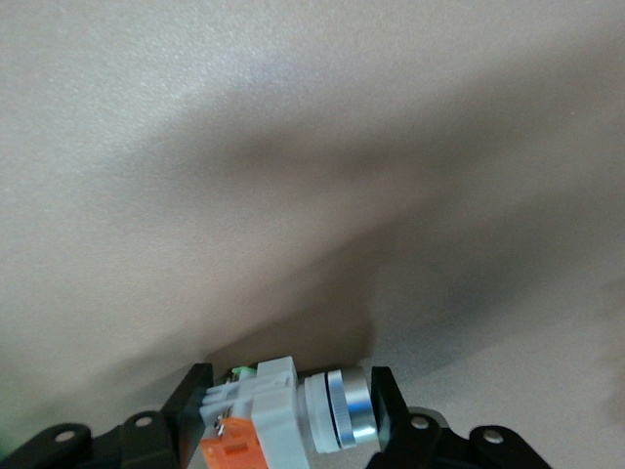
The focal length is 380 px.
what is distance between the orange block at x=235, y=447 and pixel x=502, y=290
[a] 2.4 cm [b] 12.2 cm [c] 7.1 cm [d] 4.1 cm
b
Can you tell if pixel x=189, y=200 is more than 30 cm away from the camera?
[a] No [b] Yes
a
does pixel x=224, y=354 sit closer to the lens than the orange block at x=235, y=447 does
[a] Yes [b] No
b
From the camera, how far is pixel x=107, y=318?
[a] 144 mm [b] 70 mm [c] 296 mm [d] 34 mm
a
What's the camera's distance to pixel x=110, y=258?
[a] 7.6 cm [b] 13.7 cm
b
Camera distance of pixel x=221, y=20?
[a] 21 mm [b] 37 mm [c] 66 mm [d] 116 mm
d
